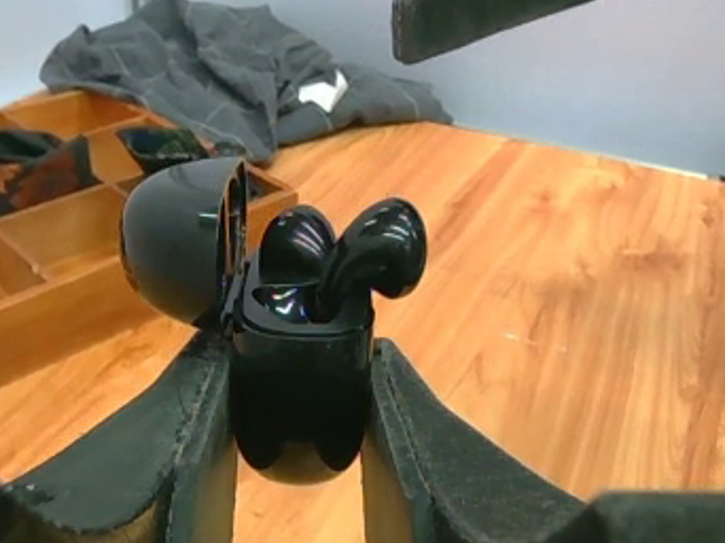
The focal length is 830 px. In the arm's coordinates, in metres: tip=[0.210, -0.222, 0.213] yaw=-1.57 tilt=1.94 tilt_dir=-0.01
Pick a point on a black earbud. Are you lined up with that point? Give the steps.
Black earbud: pixel (380, 255)
Spot straight below the gripper: (301, 345)
Error right in the picture ≈ 0.011 m
Error up in the picture ≈ -0.019 m, after correcting for the viewing angle (in raw pixels, the point is above the landing spot)
Picture right, in the arm's axes = (cos(yaw), sin(yaw)) = (cos(-1.57), sin(-1.57)) = (0.001, -1.000)
Picture up, in the arm's axes = (-sin(yaw), cos(yaw)) = (1.000, 0.001)
Move = error right × picture right + error up × picture up = 0.011 × (0.001, -1.000) + (-0.019) × (1.000, 0.001) = (-0.019, -0.011) m
Goal = tip + move = (0.210, -0.222) + (-0.019, -0.011) = (0.191, -0.233) m
Distance to move = √((-0.019)² + (-0.011)²) = 0.022 m
Lined up (within 0.02 m)? 0.022 ≥ 0.02, so no
